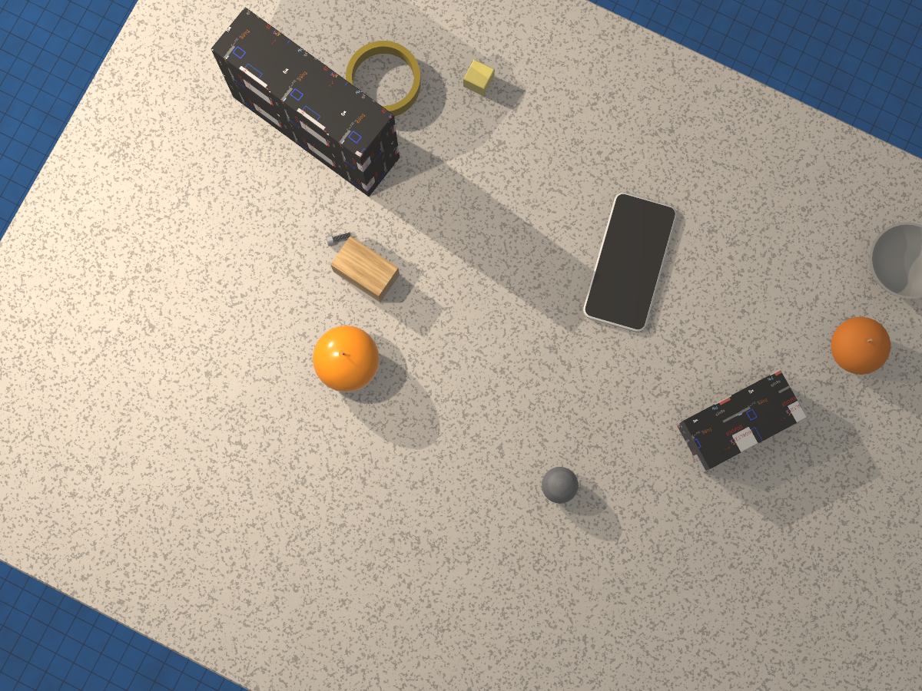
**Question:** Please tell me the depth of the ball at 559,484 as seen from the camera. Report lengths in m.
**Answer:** around 1.62 meters

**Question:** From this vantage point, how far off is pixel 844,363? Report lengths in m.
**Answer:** around 1.65 meters

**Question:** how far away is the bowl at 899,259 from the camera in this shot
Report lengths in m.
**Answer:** around 1.71 meters

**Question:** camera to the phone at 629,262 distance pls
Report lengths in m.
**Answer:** around 1.70 meters

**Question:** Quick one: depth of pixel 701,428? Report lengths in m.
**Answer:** around 1.63 meters

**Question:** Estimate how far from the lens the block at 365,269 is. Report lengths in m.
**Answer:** around 1.67 meters

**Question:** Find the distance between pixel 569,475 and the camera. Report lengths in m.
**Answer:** around 1.63 meters

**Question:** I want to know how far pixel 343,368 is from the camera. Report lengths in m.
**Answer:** around 1.62 meters

